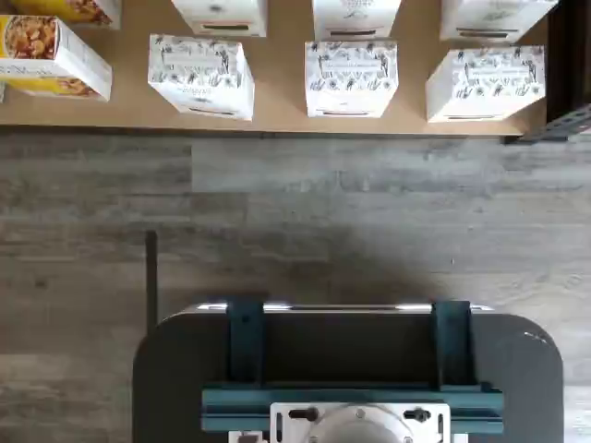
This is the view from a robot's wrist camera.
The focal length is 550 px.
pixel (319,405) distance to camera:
0.57 m
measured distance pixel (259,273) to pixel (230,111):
0.29 m
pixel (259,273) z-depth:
0.99 m
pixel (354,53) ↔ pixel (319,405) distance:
0.45 m
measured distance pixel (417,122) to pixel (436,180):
0.12 m
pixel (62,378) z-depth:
1.00 m
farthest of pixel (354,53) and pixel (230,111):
pixel (230,111)
